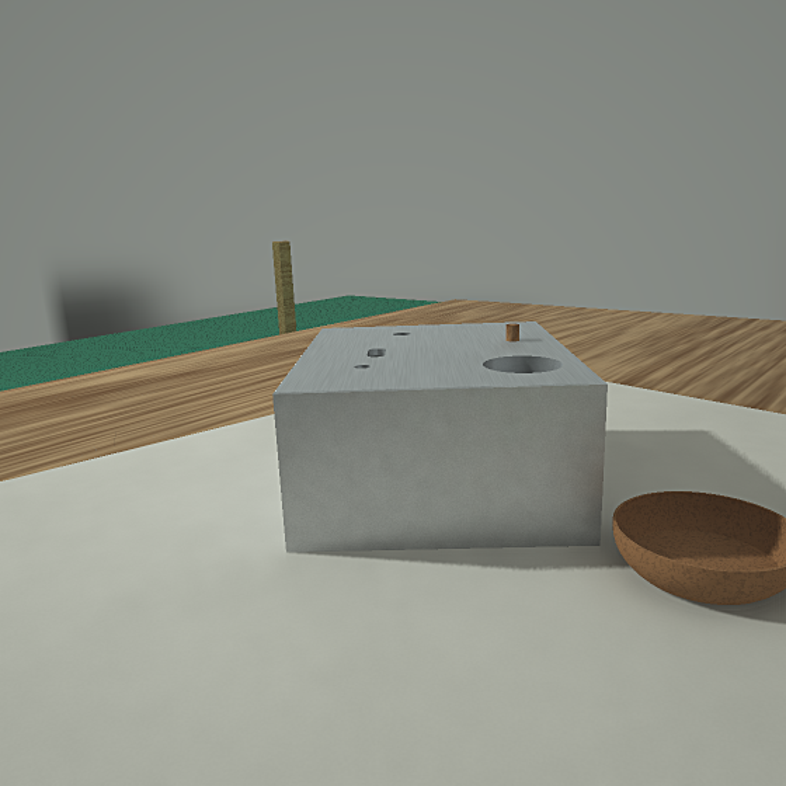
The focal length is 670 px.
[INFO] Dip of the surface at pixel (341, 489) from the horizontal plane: 90 deg
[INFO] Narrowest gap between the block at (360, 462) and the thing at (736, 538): 0.2 inches
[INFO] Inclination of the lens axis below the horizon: 15 deg
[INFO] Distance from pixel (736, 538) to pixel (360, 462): 5.4 inches
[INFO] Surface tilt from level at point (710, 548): 0 deg
